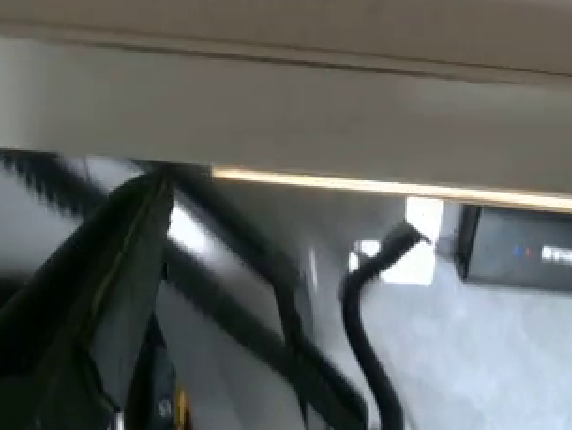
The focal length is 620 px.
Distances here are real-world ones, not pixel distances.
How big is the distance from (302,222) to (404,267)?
0.128 metres

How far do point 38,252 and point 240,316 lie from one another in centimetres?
14.4

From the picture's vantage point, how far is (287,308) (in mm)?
458

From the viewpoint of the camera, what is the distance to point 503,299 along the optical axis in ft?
2.299

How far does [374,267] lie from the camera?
0.700 meters

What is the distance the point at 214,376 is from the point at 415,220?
0.308 m

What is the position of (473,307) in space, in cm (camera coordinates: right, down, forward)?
(22.3, 11.0, 70.8)

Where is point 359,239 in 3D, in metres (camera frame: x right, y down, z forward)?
(0.084, 0.028, 0.692)

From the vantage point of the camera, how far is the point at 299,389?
0.465 meters

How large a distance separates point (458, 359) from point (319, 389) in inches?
13.10

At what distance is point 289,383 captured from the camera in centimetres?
46.3

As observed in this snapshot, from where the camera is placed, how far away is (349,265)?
0.704m

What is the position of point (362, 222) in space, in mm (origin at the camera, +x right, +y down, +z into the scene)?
(88, 9, 684)

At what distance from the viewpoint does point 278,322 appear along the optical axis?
448mm

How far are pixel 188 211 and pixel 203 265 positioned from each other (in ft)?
0.129

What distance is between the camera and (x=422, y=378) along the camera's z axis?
75.2 cm

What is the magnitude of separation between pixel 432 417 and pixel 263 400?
1.257 feet

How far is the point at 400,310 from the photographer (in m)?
0.718
